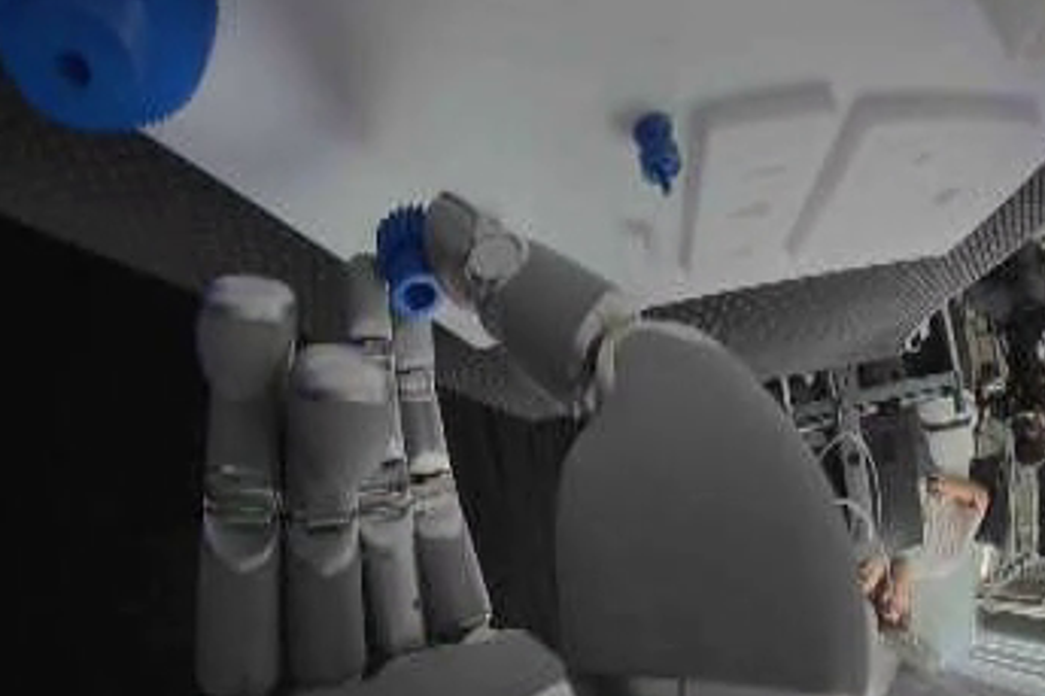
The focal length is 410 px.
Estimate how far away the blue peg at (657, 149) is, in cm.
11.5
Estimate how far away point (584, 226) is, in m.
0.184
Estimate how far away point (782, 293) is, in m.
0.274
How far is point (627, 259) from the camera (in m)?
0.214
